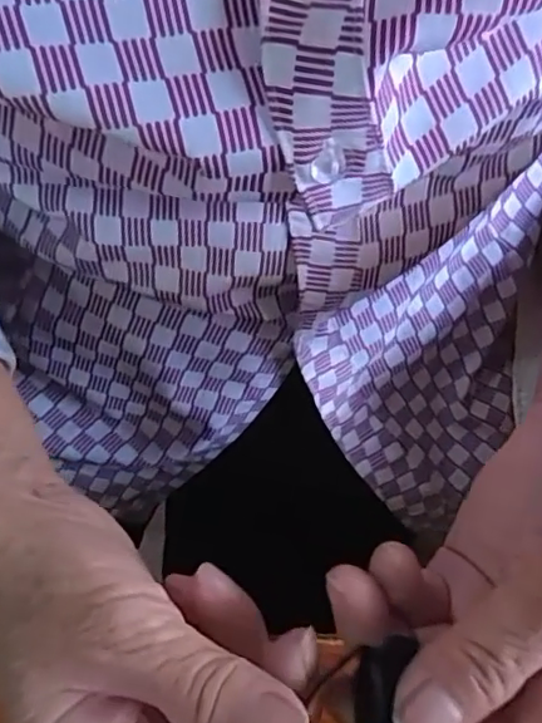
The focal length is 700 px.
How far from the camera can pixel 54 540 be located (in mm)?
183

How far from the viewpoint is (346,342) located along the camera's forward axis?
338mm

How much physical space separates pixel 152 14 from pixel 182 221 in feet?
0.271

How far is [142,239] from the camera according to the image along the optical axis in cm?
26.9

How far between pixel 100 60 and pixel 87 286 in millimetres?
138

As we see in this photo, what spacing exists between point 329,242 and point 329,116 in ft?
0.284

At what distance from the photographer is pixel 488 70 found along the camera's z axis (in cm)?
21.6

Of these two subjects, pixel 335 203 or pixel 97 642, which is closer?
pixel 97 642

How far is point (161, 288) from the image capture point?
0.937 ft

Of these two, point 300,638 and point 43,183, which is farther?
point 43,183

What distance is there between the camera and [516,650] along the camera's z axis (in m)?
0.163

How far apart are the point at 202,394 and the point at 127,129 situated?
6.62 inches

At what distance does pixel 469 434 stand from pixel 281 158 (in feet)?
0.818

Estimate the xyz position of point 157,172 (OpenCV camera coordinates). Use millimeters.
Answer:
(-35, -58, 224)

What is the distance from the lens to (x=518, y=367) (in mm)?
374

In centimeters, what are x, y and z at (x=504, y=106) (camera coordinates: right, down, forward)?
(7.1, -7.7, 22.2)

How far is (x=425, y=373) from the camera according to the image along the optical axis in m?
0.391

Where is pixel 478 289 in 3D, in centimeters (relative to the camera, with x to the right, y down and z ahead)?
(11.0, -3.7, 37.6)

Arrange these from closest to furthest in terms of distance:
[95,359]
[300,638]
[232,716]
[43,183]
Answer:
[232,716] → [300,638] → [43,183] → [95,359]

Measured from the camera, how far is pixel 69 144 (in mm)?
230

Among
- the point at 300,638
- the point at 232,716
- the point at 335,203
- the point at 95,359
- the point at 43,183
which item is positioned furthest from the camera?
the point at 95,359

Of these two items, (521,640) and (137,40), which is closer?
(521,640)

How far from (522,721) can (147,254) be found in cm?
20.2
